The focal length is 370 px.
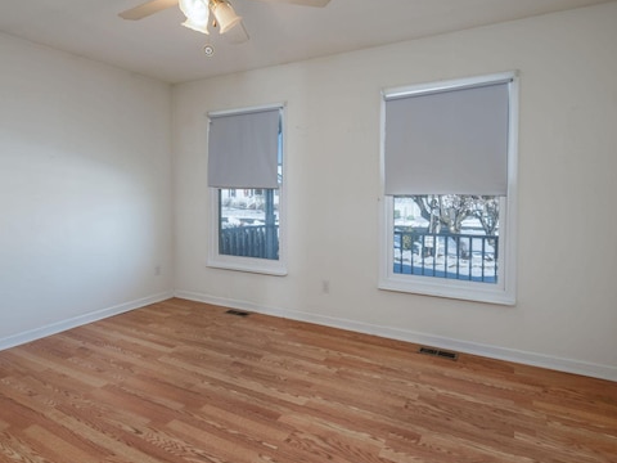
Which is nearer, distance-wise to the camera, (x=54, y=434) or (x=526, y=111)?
(x=54, y=434)

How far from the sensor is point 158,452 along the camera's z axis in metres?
1.87

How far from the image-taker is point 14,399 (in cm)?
231

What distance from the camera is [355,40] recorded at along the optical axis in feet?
10.1

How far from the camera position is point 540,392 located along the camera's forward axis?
2.43 m

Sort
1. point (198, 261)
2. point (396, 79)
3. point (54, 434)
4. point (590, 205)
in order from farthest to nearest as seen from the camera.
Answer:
point (198, 261), point (396, 79), point (590, 205), point (54, 434)

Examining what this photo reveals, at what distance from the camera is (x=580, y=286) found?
2.63m

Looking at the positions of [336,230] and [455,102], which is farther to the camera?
[336,230]

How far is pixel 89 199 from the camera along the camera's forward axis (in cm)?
366

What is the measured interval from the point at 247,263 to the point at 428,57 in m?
2.71

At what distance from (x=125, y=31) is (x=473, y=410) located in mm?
3689

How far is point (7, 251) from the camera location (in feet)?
10.0

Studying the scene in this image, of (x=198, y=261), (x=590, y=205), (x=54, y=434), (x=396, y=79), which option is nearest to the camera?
(x=54, y=434)

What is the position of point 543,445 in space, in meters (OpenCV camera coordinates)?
(1.20, 1.10, 1.93)

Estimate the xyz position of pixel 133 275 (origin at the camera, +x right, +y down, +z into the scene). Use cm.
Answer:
(-195, 49, 414)

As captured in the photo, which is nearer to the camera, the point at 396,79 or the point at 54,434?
the point at 54,434

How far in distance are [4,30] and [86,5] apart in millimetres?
950

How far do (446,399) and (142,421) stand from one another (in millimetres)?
1823

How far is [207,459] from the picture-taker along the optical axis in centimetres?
182

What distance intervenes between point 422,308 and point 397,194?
0.99m

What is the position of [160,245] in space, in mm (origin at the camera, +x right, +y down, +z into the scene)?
(-1775, 157, 4435)

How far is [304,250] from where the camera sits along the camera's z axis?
372cm

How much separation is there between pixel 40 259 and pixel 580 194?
4.37 m
